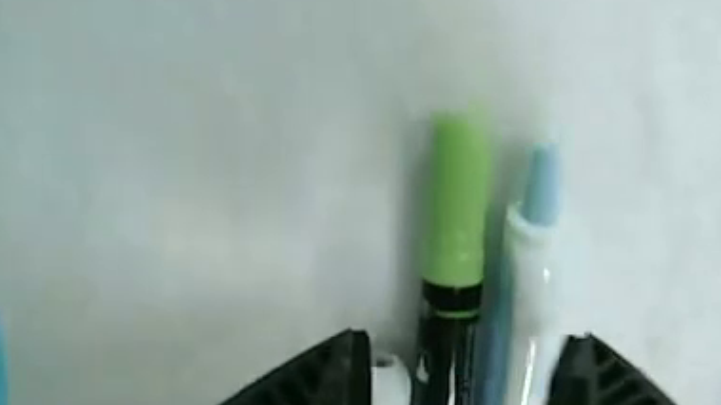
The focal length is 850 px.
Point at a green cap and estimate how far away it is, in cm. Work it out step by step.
Pixel: (459, 173)
Edge pixels: (452, 286), (464, 116)
Size in the image = √((464 − 452)² + (286 − 116)²) = 170 px
True size ≈ 3.0 cm
Depth = focal length × true size / size in the image = 850 × 3.0 / 170 = 15.0 cm
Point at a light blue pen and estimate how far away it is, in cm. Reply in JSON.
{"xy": [524, 341], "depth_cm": 15.7}
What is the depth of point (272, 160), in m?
0.154
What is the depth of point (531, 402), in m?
0.160
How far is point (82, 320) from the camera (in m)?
0.164
